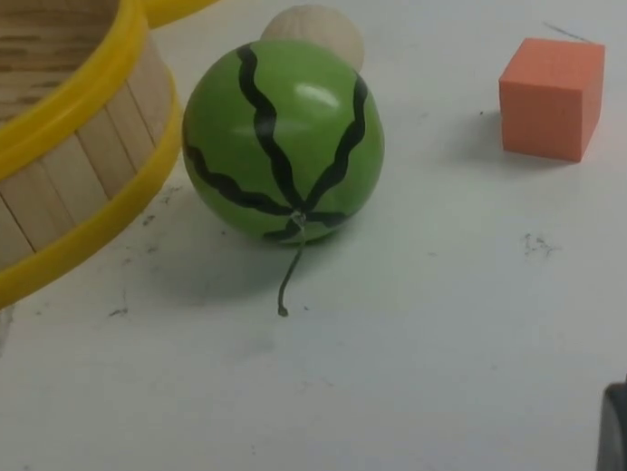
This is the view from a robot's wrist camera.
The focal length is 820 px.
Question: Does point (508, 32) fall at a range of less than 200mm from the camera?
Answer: no

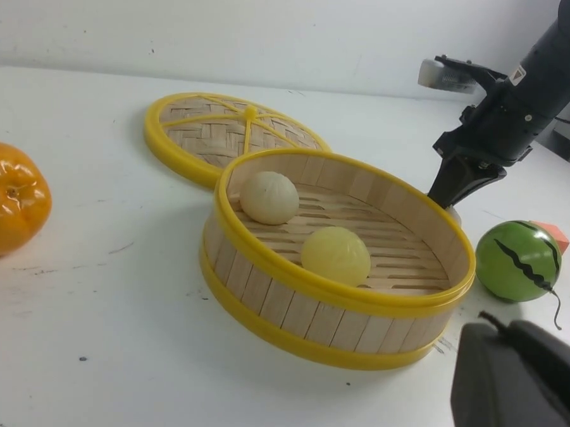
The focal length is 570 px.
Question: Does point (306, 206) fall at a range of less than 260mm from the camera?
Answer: no

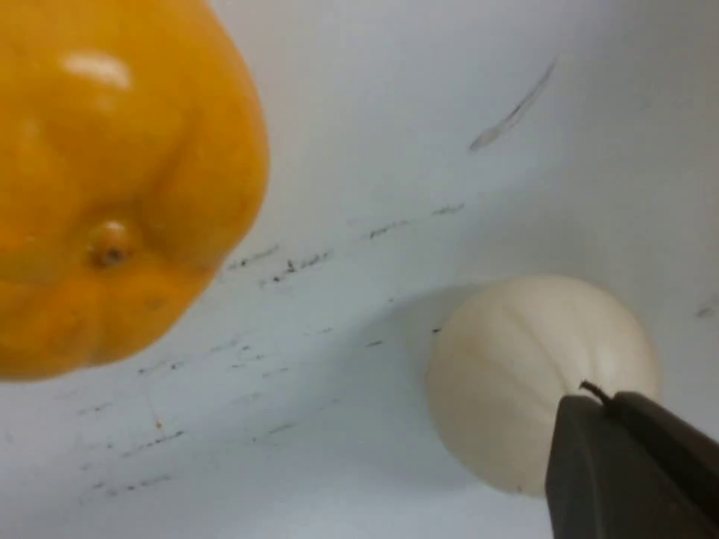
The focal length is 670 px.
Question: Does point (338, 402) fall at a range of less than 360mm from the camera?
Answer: yes

